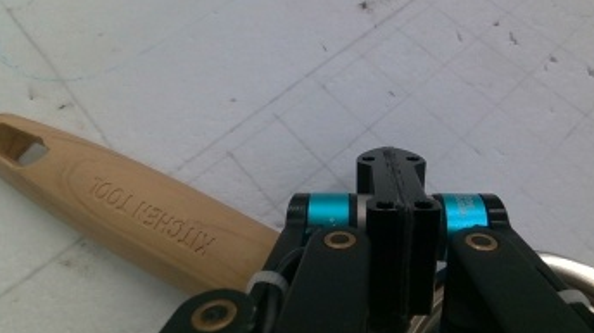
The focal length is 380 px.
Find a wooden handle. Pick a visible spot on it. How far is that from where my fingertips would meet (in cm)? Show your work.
Where the fingertips would meet: at (382, 187), depth ≈ 11.4 cm
Wooden handle: at (189, 238), depth ≈ 8.4 cm
Ahead = object depth - fingertip depth = 8.4 - 11.4 = -3.0 cm
Right of the fingertips ≈ -4.6 cm
Down from the fingertips ≈ 1.0 cm
Total distance = √(ahead² + right² + down²) = √((-3.0)² + (-4.6)² + 1.0²) = 5.6 cm
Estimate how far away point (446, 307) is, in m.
0.07
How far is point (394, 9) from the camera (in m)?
0.15
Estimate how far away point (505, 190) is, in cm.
11.6
